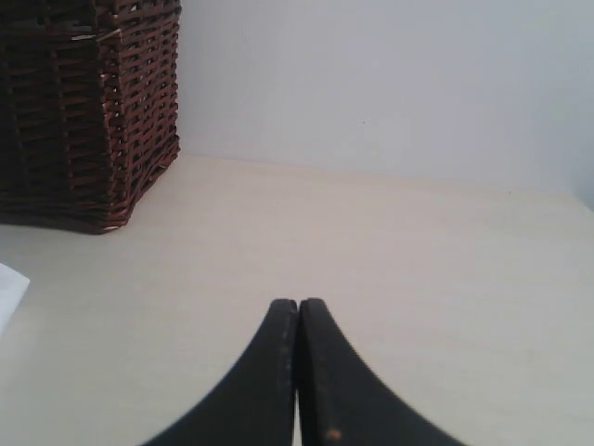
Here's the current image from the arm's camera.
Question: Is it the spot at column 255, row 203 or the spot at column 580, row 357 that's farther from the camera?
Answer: The spot at column 255, row 203, by depth.

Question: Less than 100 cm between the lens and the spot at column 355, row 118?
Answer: yes

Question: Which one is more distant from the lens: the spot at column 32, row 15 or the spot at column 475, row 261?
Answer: I think the spot at column 475, row 261.

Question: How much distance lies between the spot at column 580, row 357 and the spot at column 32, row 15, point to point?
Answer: roughly 54.8 cm

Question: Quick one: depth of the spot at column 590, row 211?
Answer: It's about 68.4 cm away.

